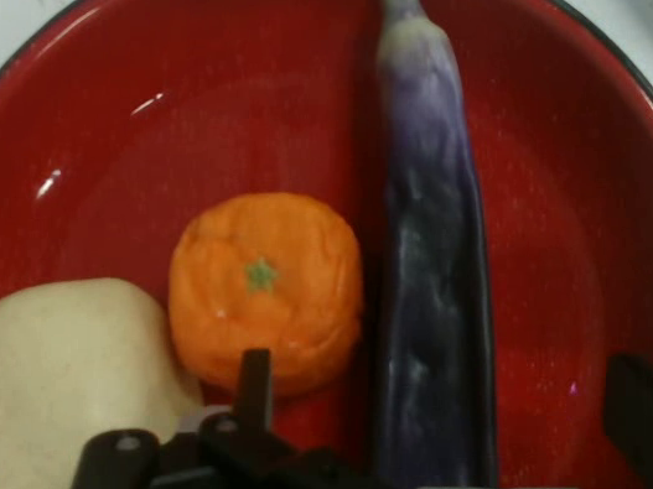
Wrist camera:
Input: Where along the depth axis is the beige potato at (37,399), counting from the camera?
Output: about 20.1 cm
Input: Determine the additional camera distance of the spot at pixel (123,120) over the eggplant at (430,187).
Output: about 3.7 cm
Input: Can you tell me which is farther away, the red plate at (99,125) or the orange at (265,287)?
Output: the red plate
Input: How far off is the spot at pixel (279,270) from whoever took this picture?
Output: about 21.5 cm
